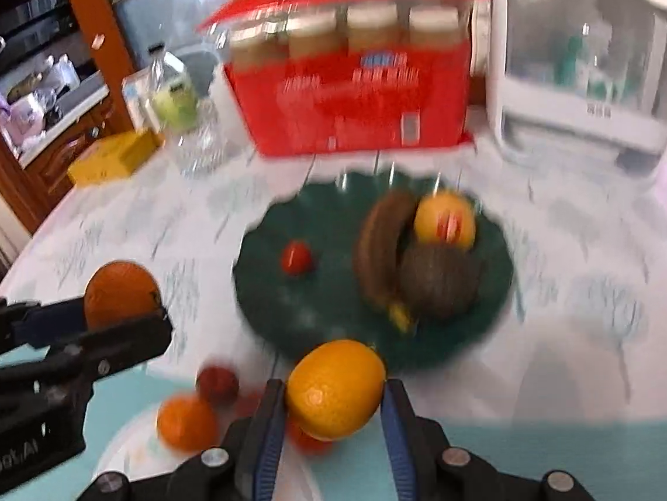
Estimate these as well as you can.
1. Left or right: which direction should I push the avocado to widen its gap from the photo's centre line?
right
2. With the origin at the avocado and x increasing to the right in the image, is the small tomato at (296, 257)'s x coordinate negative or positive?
negative
